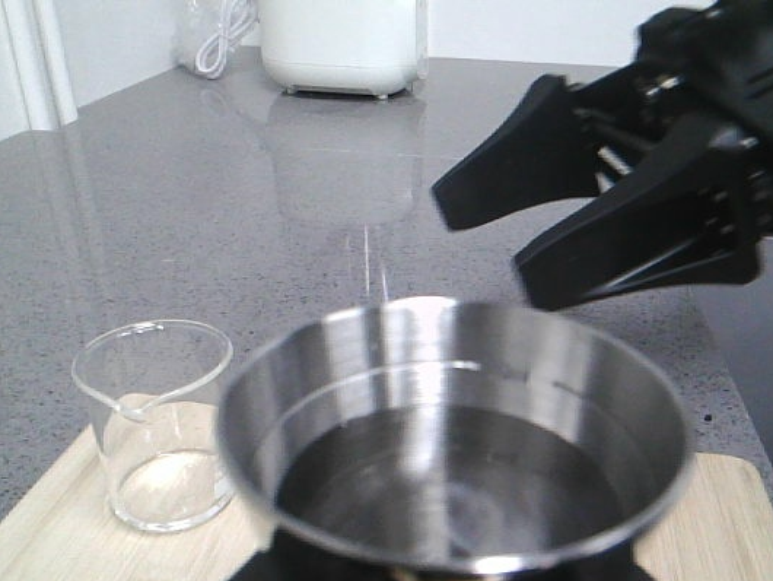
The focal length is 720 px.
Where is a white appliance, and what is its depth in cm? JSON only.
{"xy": [363, 47], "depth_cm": 89.0}
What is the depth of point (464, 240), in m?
0.55
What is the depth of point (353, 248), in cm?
52.6
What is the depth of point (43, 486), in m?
0.27
